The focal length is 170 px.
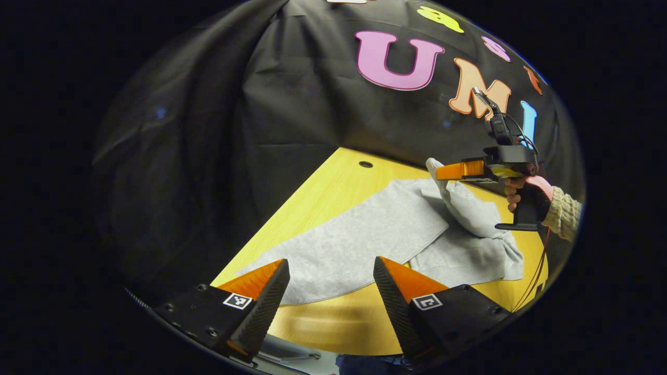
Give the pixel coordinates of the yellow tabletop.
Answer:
(334,187)

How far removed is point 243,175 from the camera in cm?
61.9

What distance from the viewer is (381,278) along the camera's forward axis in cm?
11.6

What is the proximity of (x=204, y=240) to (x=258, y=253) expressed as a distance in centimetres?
35.7

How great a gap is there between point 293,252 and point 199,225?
38.2 cm

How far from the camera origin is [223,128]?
43.6 cm

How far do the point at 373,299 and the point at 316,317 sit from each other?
0.084 metres

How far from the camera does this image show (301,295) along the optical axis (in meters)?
0.178

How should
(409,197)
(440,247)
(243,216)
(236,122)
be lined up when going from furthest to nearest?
(243,216) > (236,122) > (409,197) > (440,247)

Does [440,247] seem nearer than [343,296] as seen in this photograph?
No

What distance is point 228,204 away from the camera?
1.758 feet

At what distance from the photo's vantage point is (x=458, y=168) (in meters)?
0.238

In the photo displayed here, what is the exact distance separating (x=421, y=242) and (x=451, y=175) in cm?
15.6

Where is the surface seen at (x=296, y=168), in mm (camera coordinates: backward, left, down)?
(-689, 155, -92)

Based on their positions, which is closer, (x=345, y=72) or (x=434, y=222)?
(x=434, y=222)

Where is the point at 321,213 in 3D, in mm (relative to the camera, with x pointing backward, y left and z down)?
(-341, 25, 61)

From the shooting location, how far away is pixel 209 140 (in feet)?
1.252

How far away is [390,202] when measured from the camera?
397 mm
